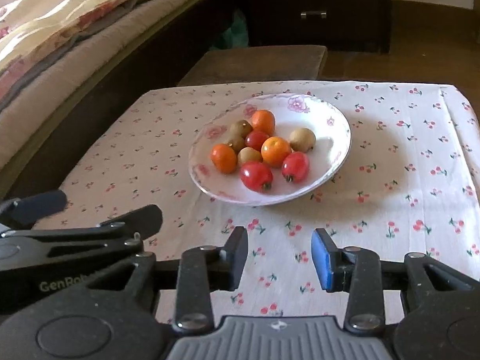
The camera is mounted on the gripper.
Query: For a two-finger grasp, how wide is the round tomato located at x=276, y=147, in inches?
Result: The span of the round tomato located at x=276, y=147 from edge to edge is 1.1 inches.
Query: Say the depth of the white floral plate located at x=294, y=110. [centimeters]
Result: The camera sees the white floral plate located at x=294, y=110 at a depth of 38.1 centimeters.
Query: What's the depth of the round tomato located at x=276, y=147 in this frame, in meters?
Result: Seen from the camera, the round tomato located at x=276, y=147 lies at a depth of 0.307 meters.
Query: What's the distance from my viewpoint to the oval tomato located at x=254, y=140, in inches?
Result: The oval tomato located at x=254, y=140 is at a depth of 13.2 inches.
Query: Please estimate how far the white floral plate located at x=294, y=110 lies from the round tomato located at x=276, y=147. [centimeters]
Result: The 3D distance between the white floral plate located at x=294, y=110 and the round tomato located at x=276, y=147 comes to 9.4 centimeters.
